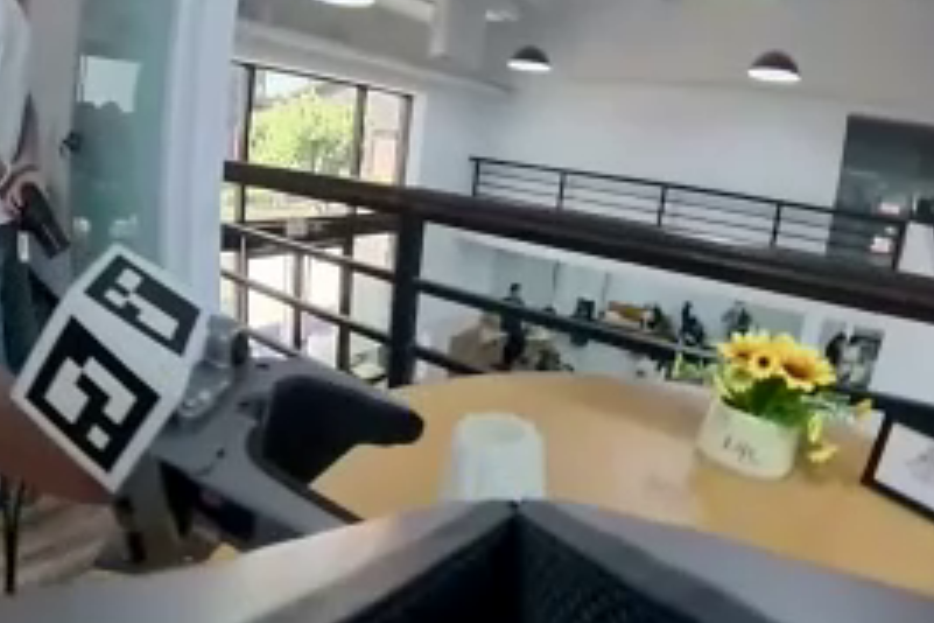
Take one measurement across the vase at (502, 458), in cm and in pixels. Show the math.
Actual size ≈ 4.6 cm
Opposite edges: (453, 458), (543, 458)
Size in pixels = 543 - 453 = 90 px
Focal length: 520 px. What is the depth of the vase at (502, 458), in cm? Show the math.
Distance = focal length * actual size / size in pixels = 520 * 4.6 / 90 = 26.6 cm
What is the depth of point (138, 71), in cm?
130.0
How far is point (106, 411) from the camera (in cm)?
19.0
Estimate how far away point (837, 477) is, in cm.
57.3
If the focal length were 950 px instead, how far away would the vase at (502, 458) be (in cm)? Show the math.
Distance = focal length * actual size / size in pixels = 950 * 4.6 / 90 = 48.6 cm
